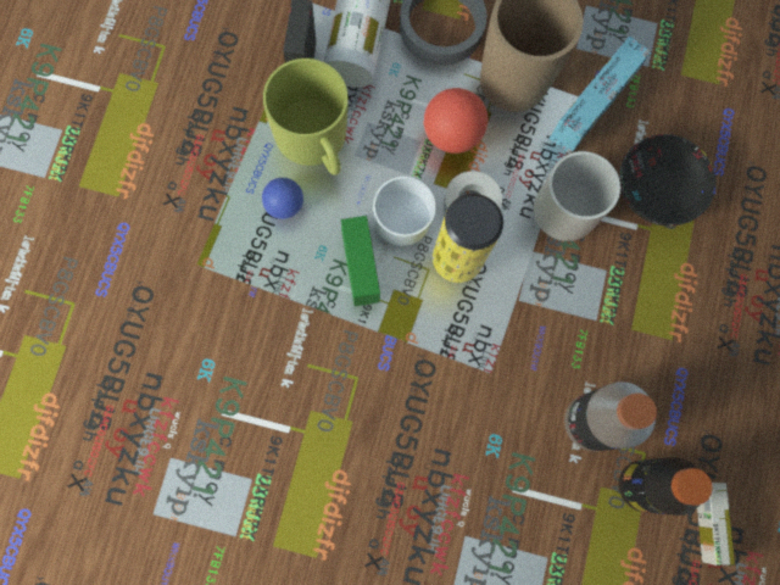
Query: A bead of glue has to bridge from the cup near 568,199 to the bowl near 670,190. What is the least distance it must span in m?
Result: 0.020
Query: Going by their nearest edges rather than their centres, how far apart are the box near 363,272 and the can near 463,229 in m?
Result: 0.062
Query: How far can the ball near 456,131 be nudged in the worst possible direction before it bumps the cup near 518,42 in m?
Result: 0.021
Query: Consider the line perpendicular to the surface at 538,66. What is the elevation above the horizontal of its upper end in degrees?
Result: 0
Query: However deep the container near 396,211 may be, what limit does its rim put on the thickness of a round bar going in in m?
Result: 0.059
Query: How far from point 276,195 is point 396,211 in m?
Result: 0.127
